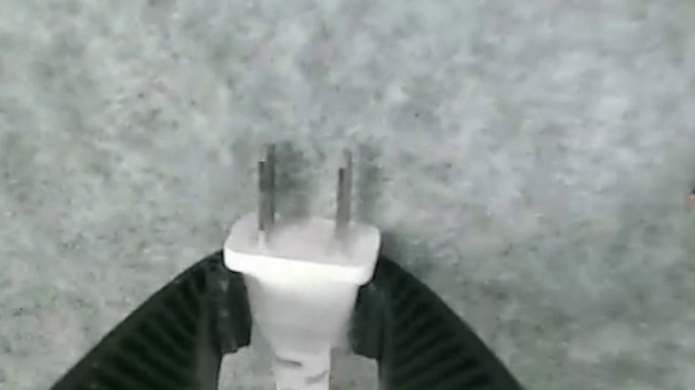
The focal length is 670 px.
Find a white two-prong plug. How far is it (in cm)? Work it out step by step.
Pixel: (299, 262)
Endpoints: (223, 250), (355, 297)
Size in pixels = sqrt((355 - 223)^2 + (297 - 250)^2) = 140 px
Physical size: about 2.3 cm
Distance = focal length * physical size / size in pixels = 670 * 2.3 / 140 = 11.0 cm
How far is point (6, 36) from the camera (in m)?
0.10
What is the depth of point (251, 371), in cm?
13.0
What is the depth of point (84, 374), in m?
0.09
